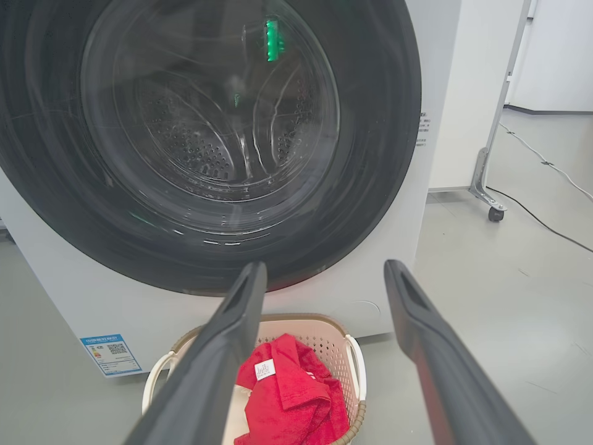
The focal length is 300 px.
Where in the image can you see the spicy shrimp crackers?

no spicy shrimp crackers in this image

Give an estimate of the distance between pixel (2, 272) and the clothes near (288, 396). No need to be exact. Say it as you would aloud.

ninety-four centimetres

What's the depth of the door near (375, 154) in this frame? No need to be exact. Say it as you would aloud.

thirty-three centimetres

